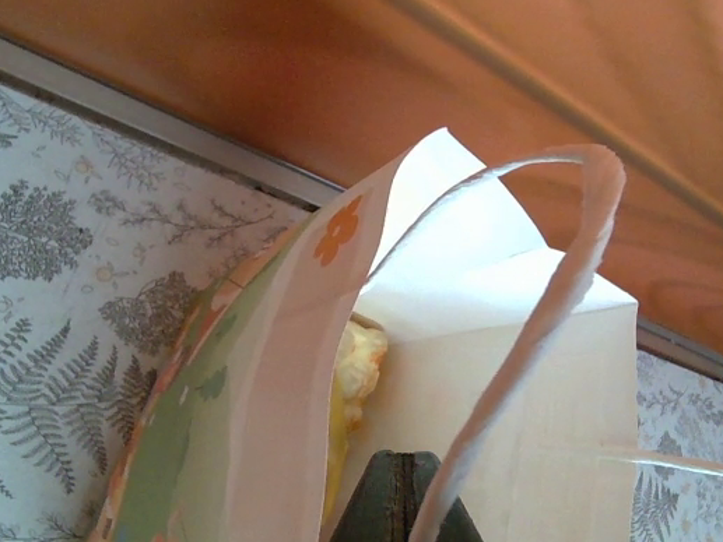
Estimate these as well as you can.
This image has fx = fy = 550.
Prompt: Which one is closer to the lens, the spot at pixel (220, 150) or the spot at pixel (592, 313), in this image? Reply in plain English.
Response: Looking at the spot at pixel (220, 150) and the spot at pixel (592, 313), what sits nearer the lens is the spot at pixel (592, 313).

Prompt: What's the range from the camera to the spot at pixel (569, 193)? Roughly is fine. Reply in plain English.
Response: By my estimate, the spot at pixel (569, 193) is 457 millimeters from the camera.

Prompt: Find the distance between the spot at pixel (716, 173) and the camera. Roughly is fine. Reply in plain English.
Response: In this image, the depth of the spot at pixel (716, 173) is roughly 404 millimeters.

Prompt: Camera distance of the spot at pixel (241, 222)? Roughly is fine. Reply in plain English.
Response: Looking through the camera, the spot at pixel (241, 222) is about 416 millimeters away.

